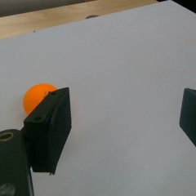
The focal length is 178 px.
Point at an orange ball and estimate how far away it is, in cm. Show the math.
Pixel: (37, 96)
Endpoints: (23, 106), (48, 84)
Apparent span = sqrt((48 - 23)**2 + (106 - 84)**2) = 33 px
Real span ~ 3.2 cm
Distance = focal length * real span / apparent span = 178 * 3.2 / 33 = 17.3 cm
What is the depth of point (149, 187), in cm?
16.9
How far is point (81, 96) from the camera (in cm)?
22.4
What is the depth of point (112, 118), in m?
0.211
